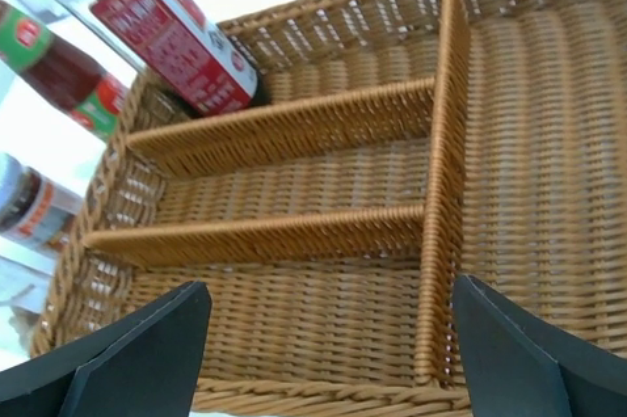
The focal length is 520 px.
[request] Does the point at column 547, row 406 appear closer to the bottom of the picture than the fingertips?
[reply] yes
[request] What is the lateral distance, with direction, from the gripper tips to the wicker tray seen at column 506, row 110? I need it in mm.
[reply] right by 107 millimetres
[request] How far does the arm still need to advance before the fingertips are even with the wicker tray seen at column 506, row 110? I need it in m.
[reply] about 0.18 metres
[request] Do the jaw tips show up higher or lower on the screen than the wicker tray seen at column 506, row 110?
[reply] lower
